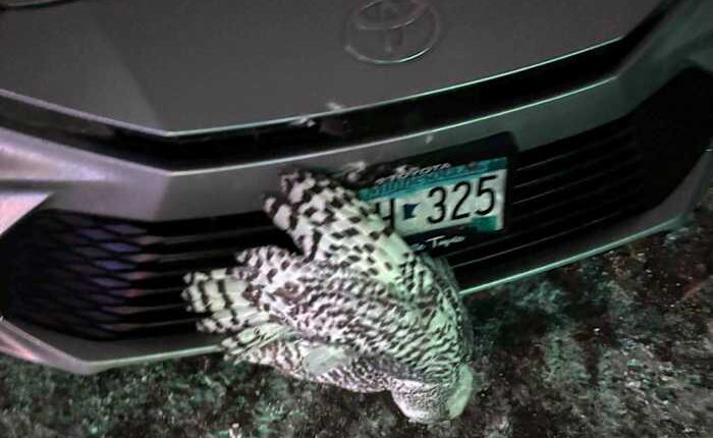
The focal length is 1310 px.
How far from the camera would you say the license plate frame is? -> Roughly 6.6 ft from the viewpoint.
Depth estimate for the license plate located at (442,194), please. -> Maybe 6.8 ft.
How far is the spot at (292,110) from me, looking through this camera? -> The depth is 6.4 ft.
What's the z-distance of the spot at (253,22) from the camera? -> Roughly 6.6 ft.
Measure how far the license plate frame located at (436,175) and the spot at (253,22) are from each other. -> They're about 1.2 ft apart.
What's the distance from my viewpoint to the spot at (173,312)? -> It's about 7.3 ft away.
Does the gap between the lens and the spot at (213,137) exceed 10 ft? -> no
